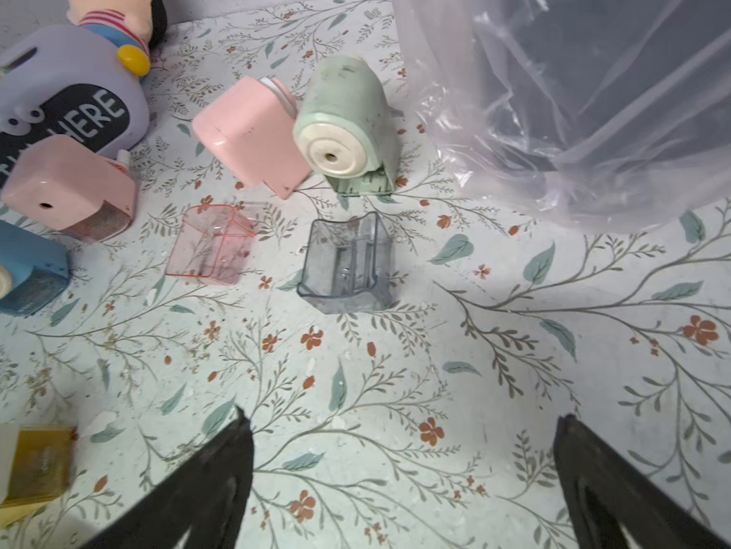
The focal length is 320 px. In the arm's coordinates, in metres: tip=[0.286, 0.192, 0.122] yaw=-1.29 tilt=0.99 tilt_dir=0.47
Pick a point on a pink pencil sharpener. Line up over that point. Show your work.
Pink pencil sharpener: pixel (245, 128)
Where the gripper would land: (458, 444)
Offset right in the image: about -0.136 m
Offset up in the image: about 0.196 m
Image right, in the arm's axes = (cos(yaw), sin(yaw)) = (cos(-1.29), sin(-1.29)) = (0.277, -0.961)
Image up, in the arm's axes = (-sin(yaw), cos(yaw)) = (0.961, 0.277)
Move = offset right * image right + offset up * image up = -0.136 * (0.277, -0.961) + 0.196 * (0.961, 0.277) = (0.151, 0.185) m
Target = tip + move = (0.286, 0.192) + (0.151, 0.185) = (0.437, 0.377) m
Length of the move = sqrt(0.151^2 + 0.185^2) = 0.239 m
Lined up already (within 0.02 m)? 0.239 >= 0.02, so no
